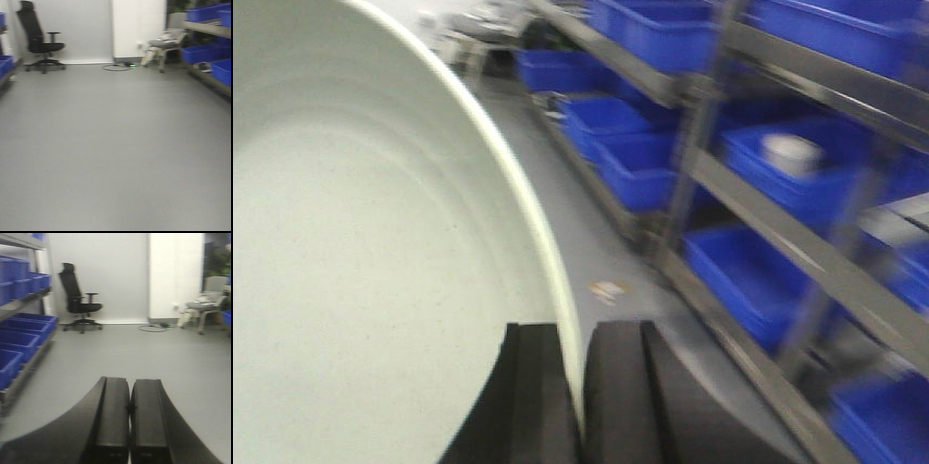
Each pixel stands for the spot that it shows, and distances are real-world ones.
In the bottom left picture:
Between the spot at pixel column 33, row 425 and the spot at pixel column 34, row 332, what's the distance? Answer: 1.20 m
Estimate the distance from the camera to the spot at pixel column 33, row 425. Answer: 1.64 m
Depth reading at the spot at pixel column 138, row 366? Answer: 2.45 m
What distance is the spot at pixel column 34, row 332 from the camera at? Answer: 2.58 m
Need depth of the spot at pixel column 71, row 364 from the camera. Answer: 2.59 m
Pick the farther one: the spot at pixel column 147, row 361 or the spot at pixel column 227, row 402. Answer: the spot at pixel column 147, row 361
